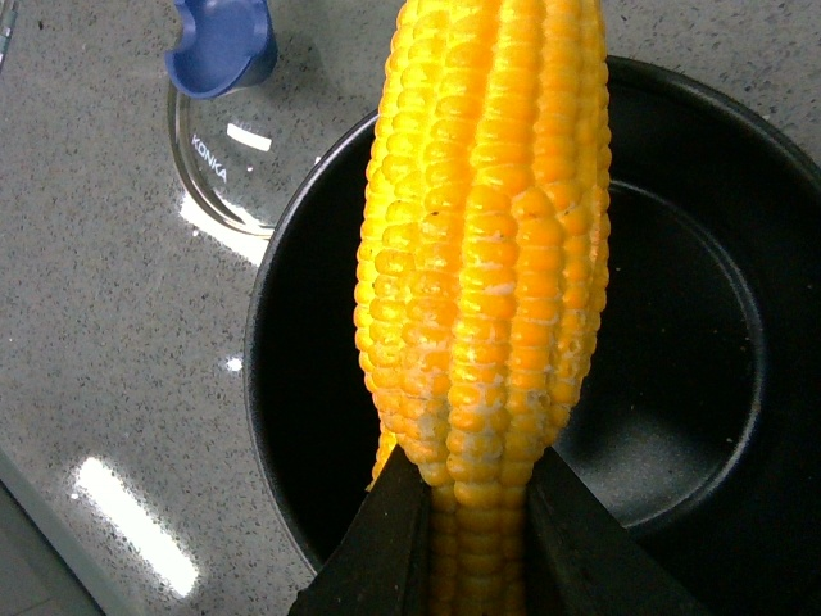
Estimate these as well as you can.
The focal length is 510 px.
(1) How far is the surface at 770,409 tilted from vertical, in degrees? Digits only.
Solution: 48
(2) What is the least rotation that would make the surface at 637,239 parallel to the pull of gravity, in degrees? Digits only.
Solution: 85
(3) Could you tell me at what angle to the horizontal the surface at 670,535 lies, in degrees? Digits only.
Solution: 38
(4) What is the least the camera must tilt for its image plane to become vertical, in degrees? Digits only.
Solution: 63
